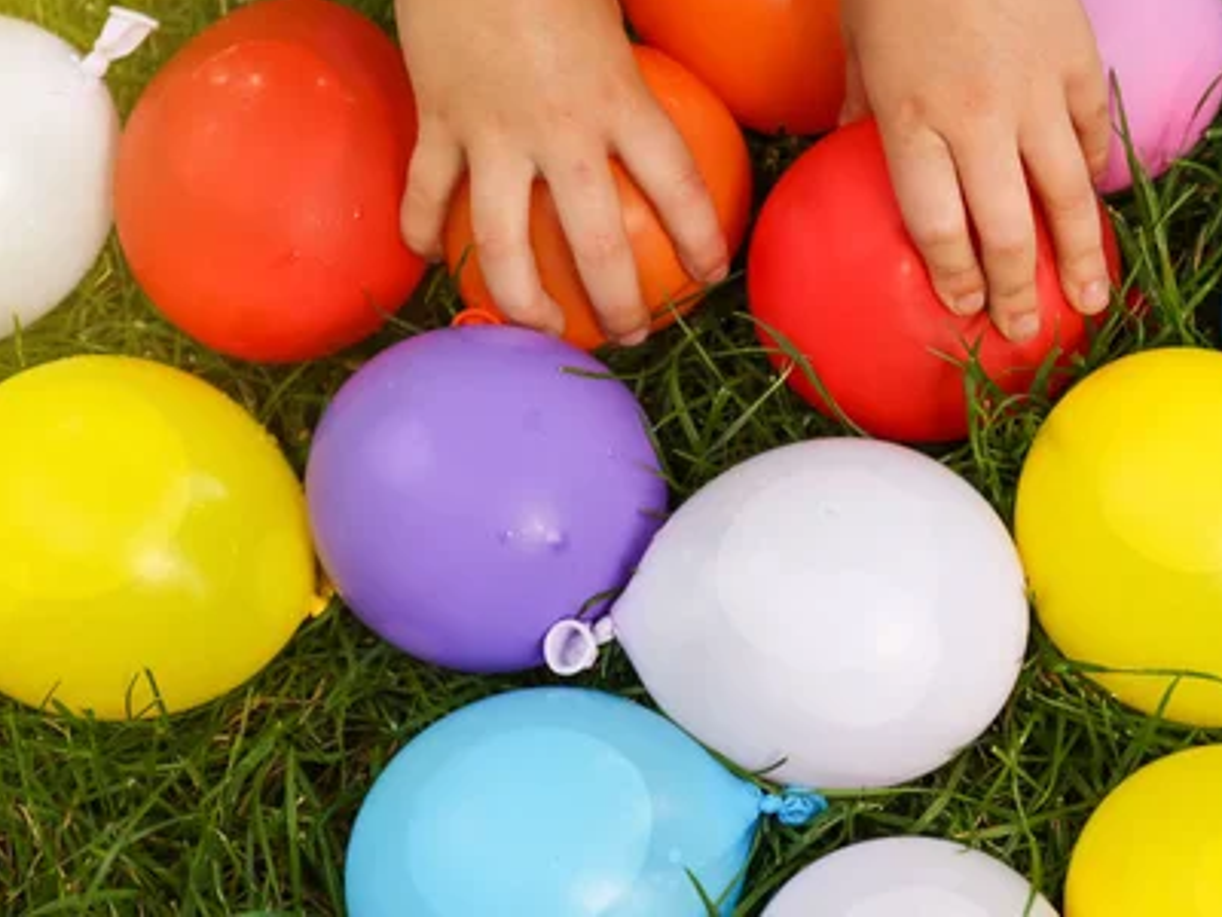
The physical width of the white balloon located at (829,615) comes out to 8 centimetres.
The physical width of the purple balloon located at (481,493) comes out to 9 centimetres.
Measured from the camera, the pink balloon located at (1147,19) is 80 centimetres away.
